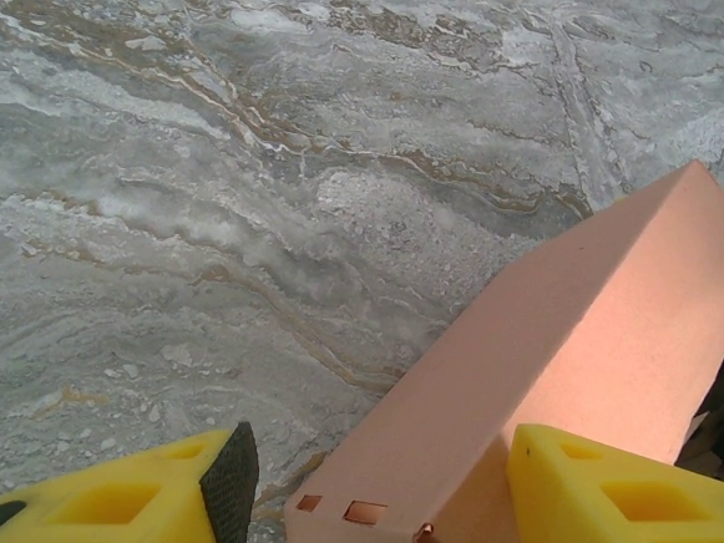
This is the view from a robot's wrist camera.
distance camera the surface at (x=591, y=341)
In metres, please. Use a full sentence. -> The range from the camera to the surface at (x=591, y=341) is 0.112 metres.
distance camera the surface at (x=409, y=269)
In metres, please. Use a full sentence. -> The range from the camera to the surface at (x=409, y=269) is 0.223 metres.
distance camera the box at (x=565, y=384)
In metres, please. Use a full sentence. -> The range from the camera to the box at (x=565, y=384) is 0.106 metres.
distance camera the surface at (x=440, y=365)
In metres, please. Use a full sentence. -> The range from the camera to the surface at (x=440, y=365) is 0.167 metres.
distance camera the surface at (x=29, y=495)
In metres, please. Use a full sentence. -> The range from the camera to the surface at (x=29, y=495) is 0.066 metres.
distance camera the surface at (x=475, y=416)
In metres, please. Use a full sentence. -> The range from the camera to the surface at (x=475, y=416) is 0.109 metres.
